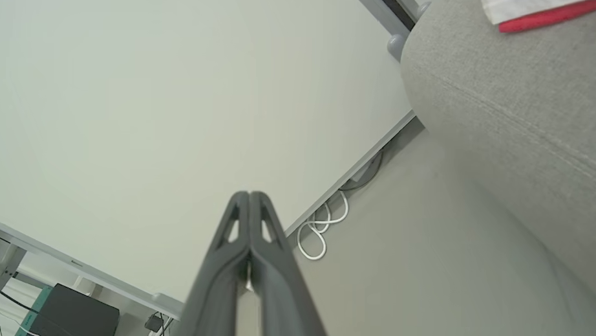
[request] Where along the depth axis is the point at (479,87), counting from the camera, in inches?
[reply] Close to 12.0 in.
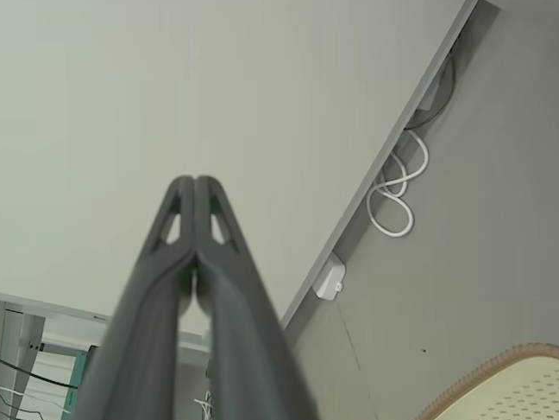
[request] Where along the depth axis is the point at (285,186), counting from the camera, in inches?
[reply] Close to 33.8 in.
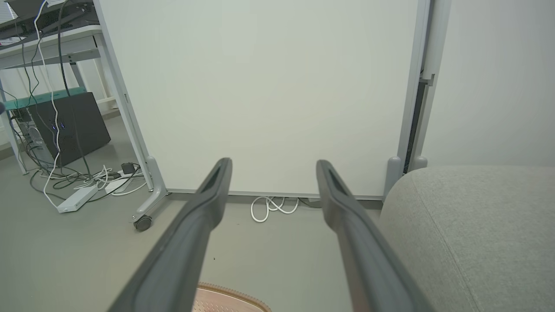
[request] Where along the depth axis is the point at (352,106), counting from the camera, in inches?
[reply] Close to 26.4 in.
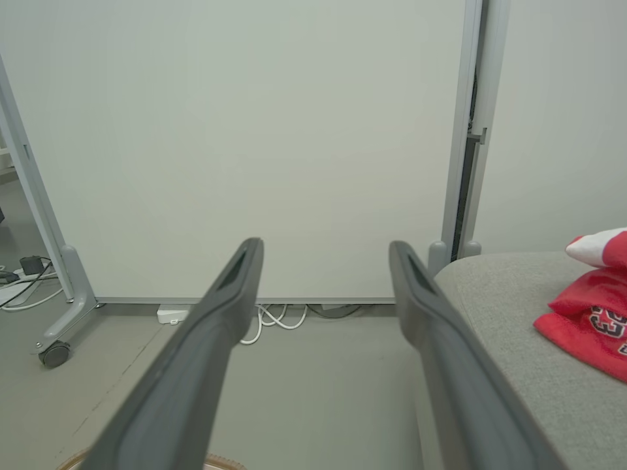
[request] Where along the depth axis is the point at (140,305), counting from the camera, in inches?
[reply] Close to 40.2 in.
